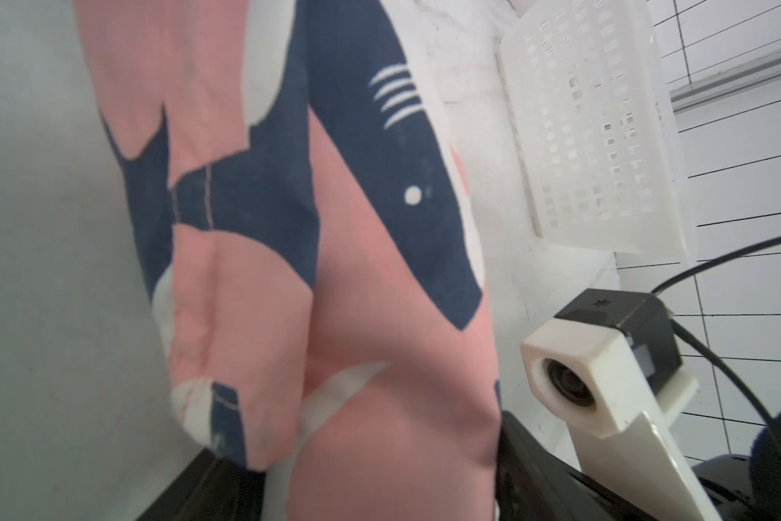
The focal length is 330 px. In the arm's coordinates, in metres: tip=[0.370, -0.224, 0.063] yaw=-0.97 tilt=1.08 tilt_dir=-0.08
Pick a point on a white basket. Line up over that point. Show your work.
White basket: at (579, 51)
Where the gripper would land: (256, 402)
Gap right in the picture: about 0.294 m
Gap up in the picture: about 0.300 m
Picture right, in the arm's axes = (cos(yaw), sin(yaw)) = (cos(-0.97), sin(-0.97)) = (0.565, -0.825)
Picture up, in the arm's axes = (-sin(yaw), cos(yaw)) = (0.825, 0.565)
Move = gap right * picture right + gap up * picture up = 0.294 * (0.565, -0.825) + 0.300 * (0.825, 0.565) = (0.414, -0.073) m
Target = tip + move = (0.370, -0.224) + (0.414, -0.073) = (0.784, -0.297) m
Length of the move = sqrt(0.414^2 + (-0.073)^2) = 0.420 m
Lined up before moving (within 0.02 m)? 0.420 >= 0.02, so no
